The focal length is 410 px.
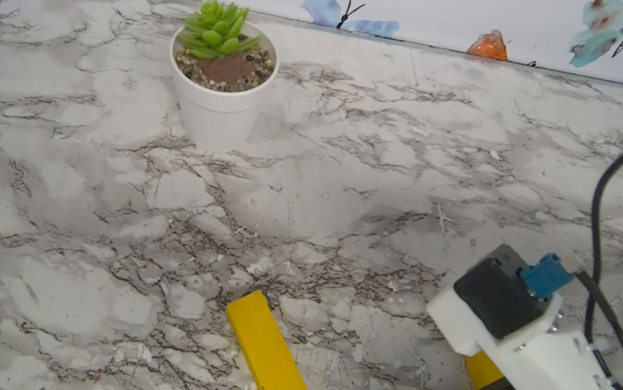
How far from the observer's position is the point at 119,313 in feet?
0.965

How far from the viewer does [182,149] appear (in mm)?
377

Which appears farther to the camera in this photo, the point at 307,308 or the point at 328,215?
the point at 328,215

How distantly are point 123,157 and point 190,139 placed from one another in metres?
0.065

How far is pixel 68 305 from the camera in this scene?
0.936 feet

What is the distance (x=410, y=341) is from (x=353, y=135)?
0.640ft

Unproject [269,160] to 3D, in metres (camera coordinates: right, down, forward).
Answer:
(-0.043, -0.032, 0.401)

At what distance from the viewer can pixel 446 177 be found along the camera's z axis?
0.450 meters

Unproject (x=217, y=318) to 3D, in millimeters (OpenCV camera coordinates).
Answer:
(-74, 89, 315)

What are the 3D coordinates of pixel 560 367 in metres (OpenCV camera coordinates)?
(0.111, 0.073, 0.215)

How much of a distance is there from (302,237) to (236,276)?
0.226 ft

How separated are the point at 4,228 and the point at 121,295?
11.1cm

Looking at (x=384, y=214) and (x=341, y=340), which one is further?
(x=384, y=214)

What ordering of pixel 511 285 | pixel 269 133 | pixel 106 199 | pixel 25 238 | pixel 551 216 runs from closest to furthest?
pixel 511 285
pixel 25 238
pixel 106 199
pixel 269 133
pixel 551 216

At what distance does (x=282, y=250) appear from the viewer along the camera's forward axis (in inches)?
14.12

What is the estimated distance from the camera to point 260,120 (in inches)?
16.60

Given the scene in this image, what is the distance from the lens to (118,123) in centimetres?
37.0

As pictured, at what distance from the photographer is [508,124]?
0.519m

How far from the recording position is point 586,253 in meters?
0.449

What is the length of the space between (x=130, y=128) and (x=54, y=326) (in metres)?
0.179

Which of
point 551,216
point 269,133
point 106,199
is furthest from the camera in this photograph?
point 551,216
